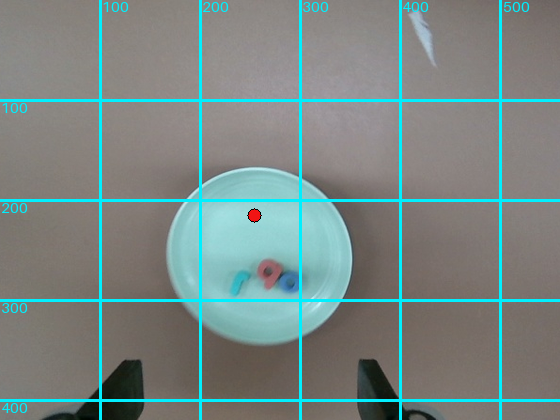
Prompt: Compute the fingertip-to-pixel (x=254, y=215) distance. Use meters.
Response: 0.245 m.

